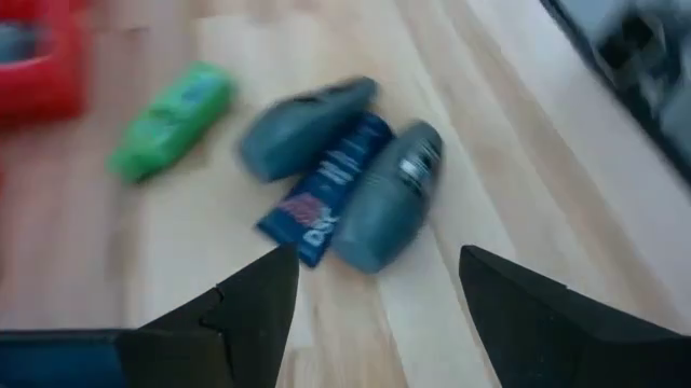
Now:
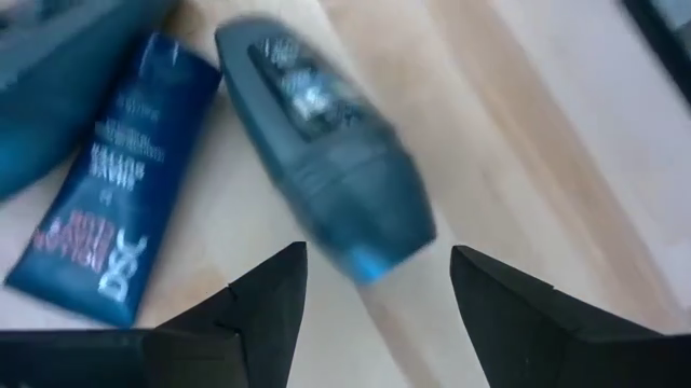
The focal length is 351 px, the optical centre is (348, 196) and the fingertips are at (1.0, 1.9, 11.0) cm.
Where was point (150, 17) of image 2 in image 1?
[366, 104]
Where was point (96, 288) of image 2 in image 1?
[302, 236]
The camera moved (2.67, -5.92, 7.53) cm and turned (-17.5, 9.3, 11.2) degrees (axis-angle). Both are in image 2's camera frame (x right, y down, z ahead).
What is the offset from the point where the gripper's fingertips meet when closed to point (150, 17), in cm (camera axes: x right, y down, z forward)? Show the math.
In image 1: (366, 104)
Lens distortion: small
Without the rotation = (366, 104) rotated by (17.5, -9.3, -11.2) degrees = (274, -22)
Shift in x = 274 - 150 = 124 px
Pixels from centre = 274 - 348 = -74 px
Depth = (focal length * move right - pixels from centre * move ahead) / shift = (351 * 2.67 - (-74) * 7.53) / 124 = (937.17 - (-557.22)) / 124 = 1494.39 / 124 = 12.1 cm
Right of the camera ≈ -7.0 cm
Down from the camera ≈ -6.3 cm
From the fingertips = (right, down, depth) - fingertips = (-7.0, -6.3, 12.1) - (1.0, 1.9, 11.0) = (-8.0, -8.2, 1.1) cm
If I closed now, would that point be between the fingertips? no
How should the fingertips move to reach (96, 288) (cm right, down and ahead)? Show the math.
In image 1: (302, 236)
Lens distortion: small
Without the rotation = (302, 236) rotated by (17.5, -9.3, -11.2) degrees = (240, 142)
Shift in y = 142 - 288 = -146 px
Pixels from centre = 142 - 196 = -54 px
Depth = (focal length * move down - pixels from centre * move ahead) / shift = (351 * (-5.92) - (-54) * 7.53) / (-146) = (-2077.92 - (-406.62)) / (-146) = -1671.3 / (-146) = 11.4 cm
Right of the camera = (x - centre x) * depth / focal length = (96 - 348) * 11.4 / 351 = -8.2 cm
Down from the camera = (y - centre y) * depth / focal length = (288 - 196) * 11.4 / 351 = 3.0 cm
From the fingertips = (right, down, depth) - fingertips = (-8.2, 3.0, 11.4) - (1.0, 1.9, 11.0) = (-9.2, 1.1, 0.4) cm
If I closed now, would that point be between the fingertips? no
